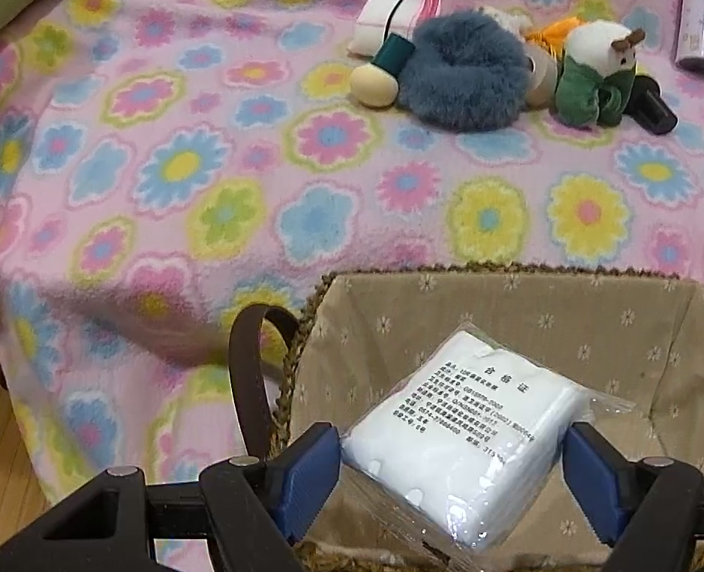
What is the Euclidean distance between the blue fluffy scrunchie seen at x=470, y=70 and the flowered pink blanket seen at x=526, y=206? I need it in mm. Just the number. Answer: 119
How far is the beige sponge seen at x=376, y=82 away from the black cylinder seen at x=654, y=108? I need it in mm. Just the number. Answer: 221
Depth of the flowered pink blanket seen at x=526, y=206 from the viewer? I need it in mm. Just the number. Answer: 325
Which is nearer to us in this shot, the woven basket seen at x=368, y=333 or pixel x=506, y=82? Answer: woven basket seen at x=368, y=333
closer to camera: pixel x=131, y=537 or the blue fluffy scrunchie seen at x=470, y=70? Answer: pixel x=131, y=537
